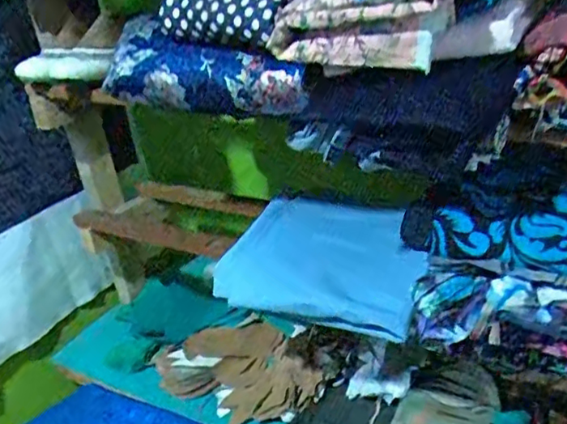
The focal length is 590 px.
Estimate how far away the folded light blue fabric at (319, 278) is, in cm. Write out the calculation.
Edges: (215, 265), (412, 309)
Real size ≈ 27.8 cm
Size in the image = √((412 - 215)² + (309 - 265)²) = 202 px
Distance = focal length × real size / size in the image = 590 × 27.8 / 202 = 81.2 cm
